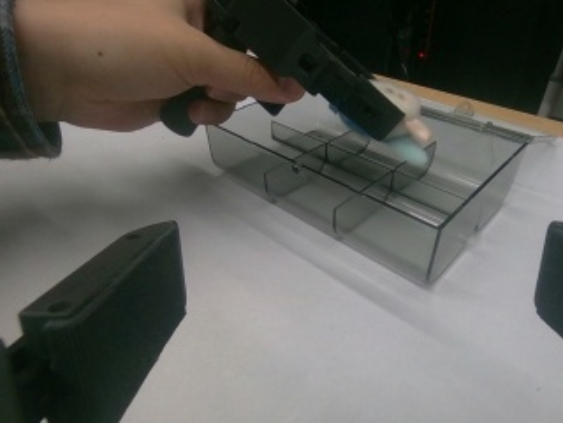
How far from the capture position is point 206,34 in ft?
0.756

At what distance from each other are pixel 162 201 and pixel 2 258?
9.3cm

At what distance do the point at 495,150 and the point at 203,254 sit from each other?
201mm

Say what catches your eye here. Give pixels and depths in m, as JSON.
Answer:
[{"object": "box", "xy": [437, 238], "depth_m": 0.171}, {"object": "toy", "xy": [410, 143], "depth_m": 0.234}]

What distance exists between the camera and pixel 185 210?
261 mm

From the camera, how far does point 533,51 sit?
1.476 m

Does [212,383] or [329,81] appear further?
[329,81]

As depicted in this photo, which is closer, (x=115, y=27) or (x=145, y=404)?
(x=145, y=404)

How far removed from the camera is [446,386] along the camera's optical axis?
152mm

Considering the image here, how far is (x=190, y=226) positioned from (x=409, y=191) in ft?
0.482

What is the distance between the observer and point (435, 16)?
174.2cm

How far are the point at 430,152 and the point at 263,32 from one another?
0.481 feet

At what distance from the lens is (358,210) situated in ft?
0.656

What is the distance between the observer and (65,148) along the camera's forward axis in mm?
339

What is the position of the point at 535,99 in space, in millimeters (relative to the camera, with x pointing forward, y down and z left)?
(1538, -480, -1089)

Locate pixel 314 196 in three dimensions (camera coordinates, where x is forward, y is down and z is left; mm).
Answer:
(223, -9, -19)

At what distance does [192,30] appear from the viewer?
0.207 m

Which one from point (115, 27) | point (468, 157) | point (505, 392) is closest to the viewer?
point (505, 392)
